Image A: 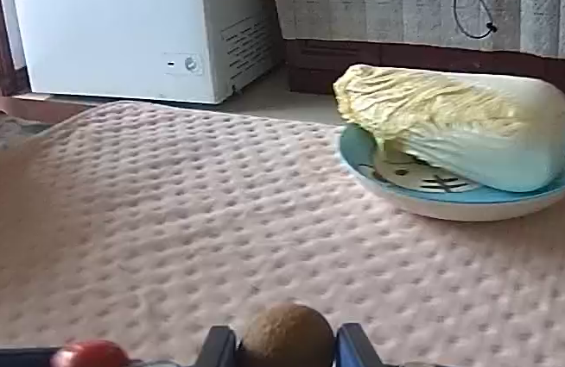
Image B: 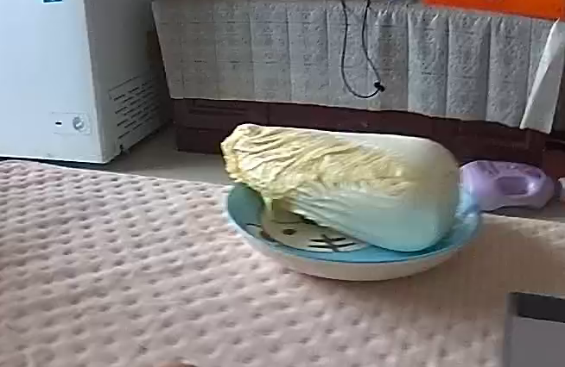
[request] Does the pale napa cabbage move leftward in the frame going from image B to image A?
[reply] No.
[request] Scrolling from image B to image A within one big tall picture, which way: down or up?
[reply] Down.
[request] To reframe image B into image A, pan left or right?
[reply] Left.
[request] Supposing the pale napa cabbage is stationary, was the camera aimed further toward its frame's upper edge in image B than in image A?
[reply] Yes.
